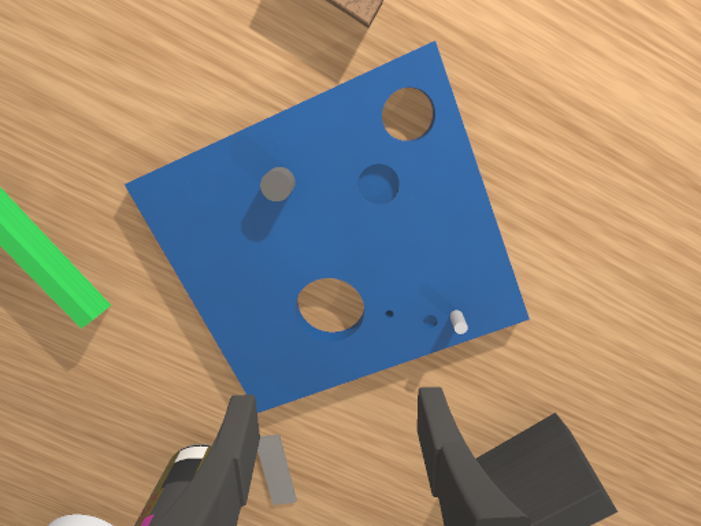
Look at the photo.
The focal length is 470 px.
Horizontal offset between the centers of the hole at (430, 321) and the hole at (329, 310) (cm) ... 6.8 cm
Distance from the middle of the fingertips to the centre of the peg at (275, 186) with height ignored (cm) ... 6.1 cm
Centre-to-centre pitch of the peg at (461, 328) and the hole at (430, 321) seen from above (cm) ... 1.8 cm
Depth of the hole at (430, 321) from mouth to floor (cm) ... 0.4 cm
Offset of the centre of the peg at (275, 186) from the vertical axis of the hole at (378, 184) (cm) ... 6.0 cm
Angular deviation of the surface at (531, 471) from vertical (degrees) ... 0°
